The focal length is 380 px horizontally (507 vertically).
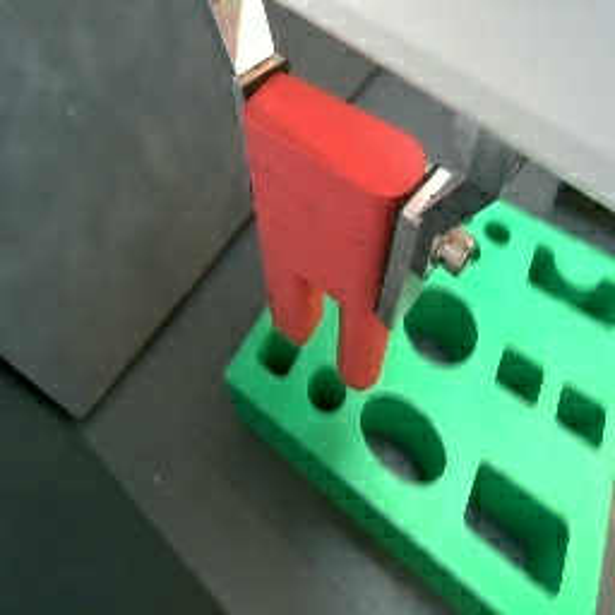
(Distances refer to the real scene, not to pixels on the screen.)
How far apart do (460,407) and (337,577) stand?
11.8 cm

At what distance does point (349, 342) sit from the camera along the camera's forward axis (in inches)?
6.54

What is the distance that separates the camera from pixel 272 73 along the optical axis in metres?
0.137

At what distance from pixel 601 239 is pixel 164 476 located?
1.448 feet

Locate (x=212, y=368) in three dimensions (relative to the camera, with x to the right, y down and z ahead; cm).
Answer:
(-7.5, 3.8, 32.2)

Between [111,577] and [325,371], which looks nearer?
[111,577]

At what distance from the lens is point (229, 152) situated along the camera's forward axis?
0.374m

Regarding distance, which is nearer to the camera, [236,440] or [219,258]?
[236,440]

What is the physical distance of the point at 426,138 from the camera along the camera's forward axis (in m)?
0.451

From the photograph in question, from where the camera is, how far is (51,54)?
11.08 inches

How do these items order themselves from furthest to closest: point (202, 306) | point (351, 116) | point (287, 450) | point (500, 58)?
point (202, 306)
point (287, 450)
point (351, 116)
point (500, 58)

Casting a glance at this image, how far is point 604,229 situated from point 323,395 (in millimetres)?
327

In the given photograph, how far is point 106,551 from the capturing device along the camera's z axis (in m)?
0.200

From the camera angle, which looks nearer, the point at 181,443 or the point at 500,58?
the point at 500,58

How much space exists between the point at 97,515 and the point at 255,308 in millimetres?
176

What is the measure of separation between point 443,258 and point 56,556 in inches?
7.34

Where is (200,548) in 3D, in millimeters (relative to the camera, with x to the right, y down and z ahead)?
(-69, 125, 260)

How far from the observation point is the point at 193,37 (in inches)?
13.74

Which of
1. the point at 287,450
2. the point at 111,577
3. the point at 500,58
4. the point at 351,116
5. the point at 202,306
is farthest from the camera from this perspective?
the point at 202,306

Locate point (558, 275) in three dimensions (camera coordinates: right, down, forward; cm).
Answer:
(20.7, -2.1, 29.8)

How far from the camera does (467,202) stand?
95 millimetres

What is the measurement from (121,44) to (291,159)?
270 millimetres

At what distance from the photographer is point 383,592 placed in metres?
0.244
